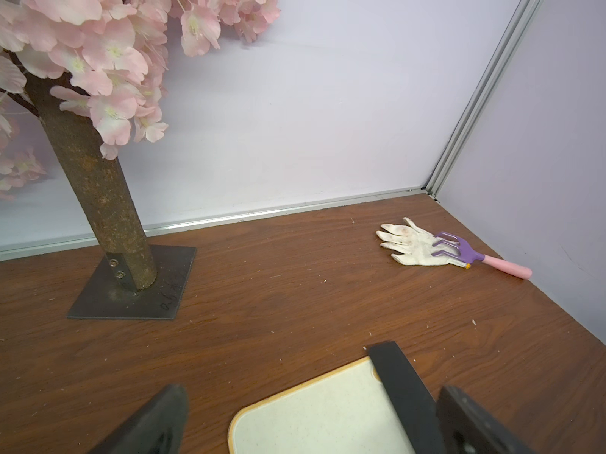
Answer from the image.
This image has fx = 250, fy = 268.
Is the point at (259, 175) farther from the camera than the point at (391, 214)? Answer yes or no. -> No
For this image, determine the depth of the point at (247, 126). [millimeters] -> Approximately 471 mm
Compute the depth of the point at (60, 83) in camera coordinates. [millimeters] -> Approximately 220 mm
So how far away from us is the point at (191, 310) in this picture? [millimeters] -> Approximately 384 mm
In this picture, how far from the camera is the point at (254, 204)? [millimeters] -> Approximately 573 mm
What distance separates the point at (413, 219) from the camera? [millimeters] -> Approximately 618 mm
